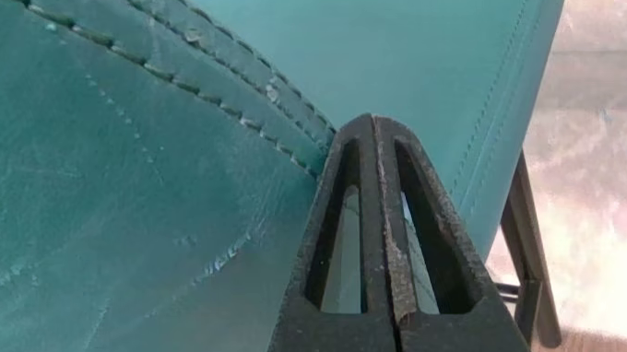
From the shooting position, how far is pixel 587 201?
913 mm

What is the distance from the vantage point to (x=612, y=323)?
0.774 meters

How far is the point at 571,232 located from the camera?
885 millimetres

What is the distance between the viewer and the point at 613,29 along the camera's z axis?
1.180 meters

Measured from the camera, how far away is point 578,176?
0.951 metres

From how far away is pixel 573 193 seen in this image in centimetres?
93.2

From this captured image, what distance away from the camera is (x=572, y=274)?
83.6cm

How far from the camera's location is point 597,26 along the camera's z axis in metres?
1.201

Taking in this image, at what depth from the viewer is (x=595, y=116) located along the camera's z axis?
1031 mm
